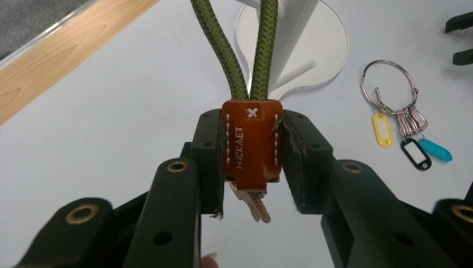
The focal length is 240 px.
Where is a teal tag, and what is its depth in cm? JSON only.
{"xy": [431, 147], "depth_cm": 32.8}
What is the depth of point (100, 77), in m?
0.32
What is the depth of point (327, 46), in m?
0.35
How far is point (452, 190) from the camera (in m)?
0.32
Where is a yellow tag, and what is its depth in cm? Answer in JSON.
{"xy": [379, 118], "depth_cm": 33.6}
